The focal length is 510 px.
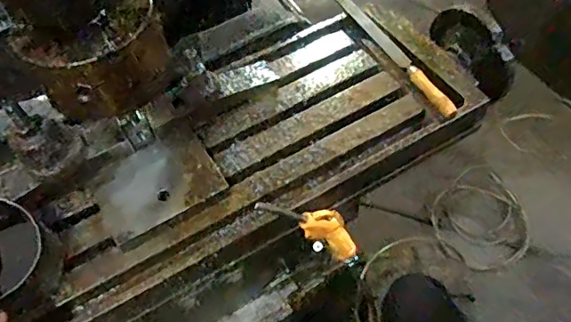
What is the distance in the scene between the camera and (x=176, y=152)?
580 mm

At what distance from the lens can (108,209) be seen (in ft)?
1.780

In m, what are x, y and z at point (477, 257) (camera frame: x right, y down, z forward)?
(0.545, 0.274, 1.438)

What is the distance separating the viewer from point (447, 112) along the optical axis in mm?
600

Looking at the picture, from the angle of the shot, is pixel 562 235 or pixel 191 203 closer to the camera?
pixel 191 203

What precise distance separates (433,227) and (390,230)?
5.22 inches

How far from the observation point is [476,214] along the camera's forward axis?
4.981 feet

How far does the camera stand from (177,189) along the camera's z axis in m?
0.552

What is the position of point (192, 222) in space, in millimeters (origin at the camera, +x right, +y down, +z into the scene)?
(-101, 68, 553)

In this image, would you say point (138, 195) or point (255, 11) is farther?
point (255, 11)

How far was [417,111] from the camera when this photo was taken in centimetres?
62.5

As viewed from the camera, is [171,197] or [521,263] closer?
[171,197]

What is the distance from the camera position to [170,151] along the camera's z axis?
0.581m

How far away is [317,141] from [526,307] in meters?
1.057

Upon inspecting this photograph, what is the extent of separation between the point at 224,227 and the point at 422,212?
1.065m

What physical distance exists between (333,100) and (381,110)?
0.199ft

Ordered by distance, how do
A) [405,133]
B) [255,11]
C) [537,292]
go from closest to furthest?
[405,133], [255,11], [537,292]

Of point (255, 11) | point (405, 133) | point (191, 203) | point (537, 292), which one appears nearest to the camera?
point (191, 203)

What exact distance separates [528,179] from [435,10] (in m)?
0.909

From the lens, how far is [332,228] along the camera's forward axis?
562mm

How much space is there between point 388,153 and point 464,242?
3.289 feet

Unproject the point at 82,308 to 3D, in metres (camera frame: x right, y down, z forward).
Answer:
(-0.201, 0.145, 0.500)

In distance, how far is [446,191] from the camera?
1544 millimetres
